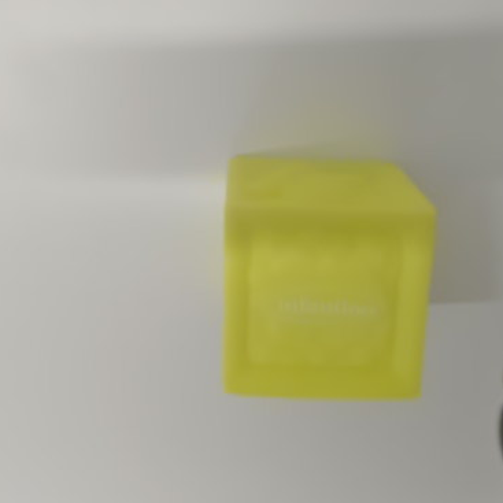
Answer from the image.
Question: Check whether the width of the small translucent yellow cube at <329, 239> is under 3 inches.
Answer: yes

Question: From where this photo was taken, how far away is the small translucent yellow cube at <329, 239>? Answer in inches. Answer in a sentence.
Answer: It's 7.0 inches away.

